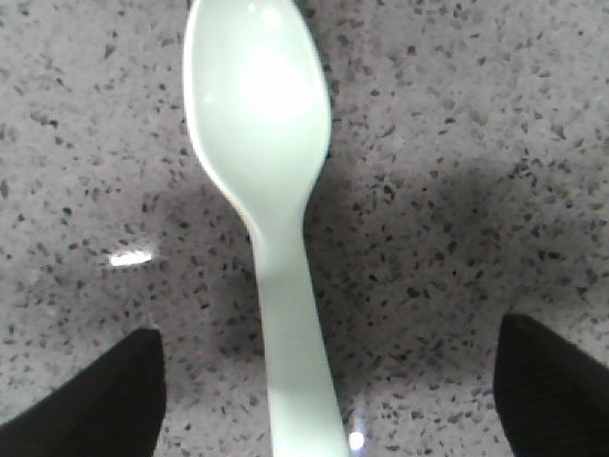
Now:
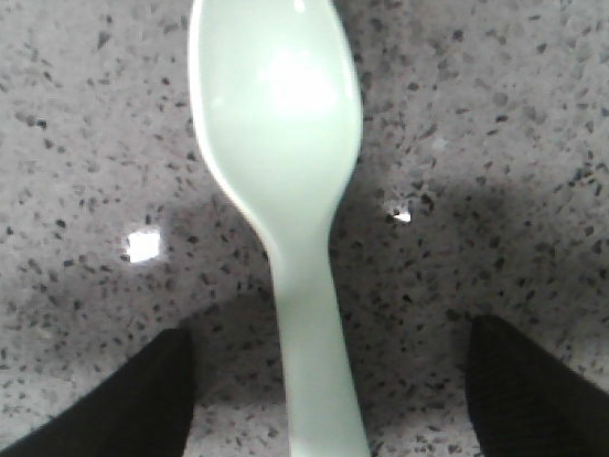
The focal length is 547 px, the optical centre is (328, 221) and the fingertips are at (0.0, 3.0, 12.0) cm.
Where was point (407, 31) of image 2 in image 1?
[369, 46]
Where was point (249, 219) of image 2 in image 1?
[234, 205]
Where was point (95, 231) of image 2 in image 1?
[97, 217]
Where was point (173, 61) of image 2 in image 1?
[170, 69]
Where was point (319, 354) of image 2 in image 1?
[295, 325]
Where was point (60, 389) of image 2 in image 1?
[61, 362]
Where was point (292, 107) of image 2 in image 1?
[271, 108]
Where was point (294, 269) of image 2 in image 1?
[273, 251]
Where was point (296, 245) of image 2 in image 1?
[275, 228]
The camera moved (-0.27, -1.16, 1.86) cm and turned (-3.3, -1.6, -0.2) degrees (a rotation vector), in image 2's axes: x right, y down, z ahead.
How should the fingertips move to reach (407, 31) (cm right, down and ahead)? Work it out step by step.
Match in image 1: (369, 46)
Lens distortion: small
With the camera's turn undone = (369, 46) rotated by (3.3, 1.6, 0.2) degrees = (386, 10)
Parallax in x = 386 - 407 = -21 px
Pixels from centre = 386 - 328 = 58 px
Depth = (focal length * move right - pixels from centre * move ahead) / parallax = (547 * (-0.27) - 58 * 1.86) / (-21) = (-147.69 - 107.88) / (-21) = -255.57 / (-21) = 12.2 cm
Right of the camera = (x - centre x) * depth / focal length = (407 - 328) * 12.2 / 547 = 1.8 cm
Down from the camera = (y - centre y) * depth / focal length = (31 - 221) * 12.2 / 547 = -4.2 cm
From the fingertips = (right, down, depth) - fingertips = (1.8, -4.2, 12.2) - (0.0, 3.0, 12.0) = (1.8, -7.2, 0.2) cm
Would closing now pinch that exact spot? no
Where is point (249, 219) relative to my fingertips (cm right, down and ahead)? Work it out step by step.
Match in image 1: (234, 205)
Lens distortion: small
With the camera's turn undone = (234, 205) rotated by (3.3, 1.6, 0.2) degrees = (249, 173)
Parallax in y = 173 - 219 = -46 px
Pixels from centre = 173 - 221 = -48 px
Depth = (focal length * move down - pixels from centre * move ahead) / parallax = (547 * (-1.16) - (-48) * 1.86) / (-46) = (-634.52 - (-89.28)) / (-46) = -545.24 / (-46) = 11.9 cm
Right of the camera = (x - centre x) * depth / focal length = (249 - 328) * 11.9 / 547 = -1.7 cm
Down from the camera = (y - centre y) * depth / focal length = (219 - 221) * 11.9 / 547 = 0.0 cm
From the fingertips = (right, down, depth) - fingertips = (-1.7, 0.0, 11.9) - (0.0, 3.0, 12.0) = (-1.7, -3.0, -0.1) cm
Would closing now pinch that exact spot? no
